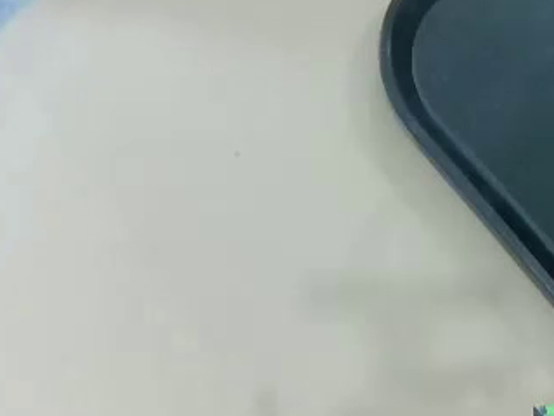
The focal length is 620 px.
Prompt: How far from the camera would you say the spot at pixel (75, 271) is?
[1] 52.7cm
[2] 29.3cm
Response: [2]

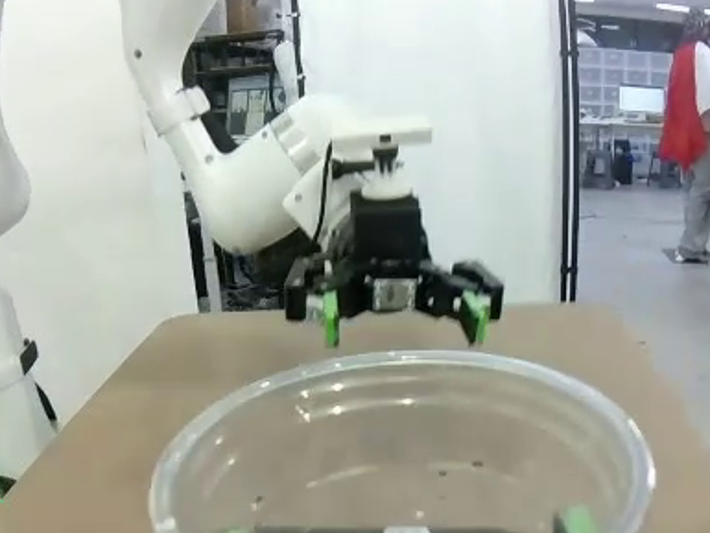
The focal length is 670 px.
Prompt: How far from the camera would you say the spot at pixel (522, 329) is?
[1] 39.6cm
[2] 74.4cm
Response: [2]

